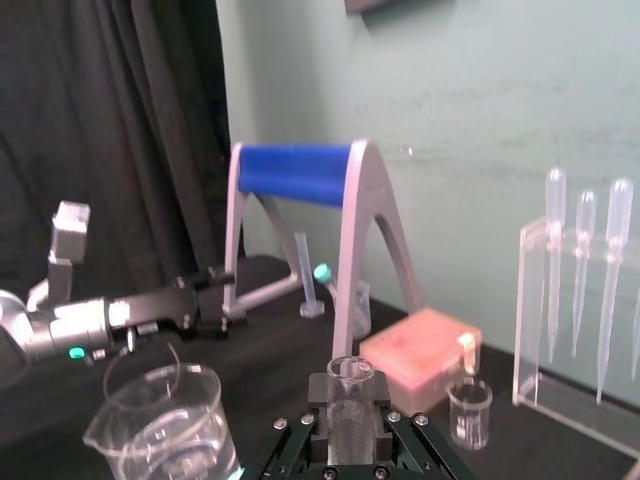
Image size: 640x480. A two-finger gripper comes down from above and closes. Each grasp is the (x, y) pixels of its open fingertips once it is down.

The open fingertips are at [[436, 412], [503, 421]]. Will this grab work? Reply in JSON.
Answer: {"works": true}

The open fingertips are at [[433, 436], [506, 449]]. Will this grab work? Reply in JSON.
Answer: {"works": false, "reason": "slips"}

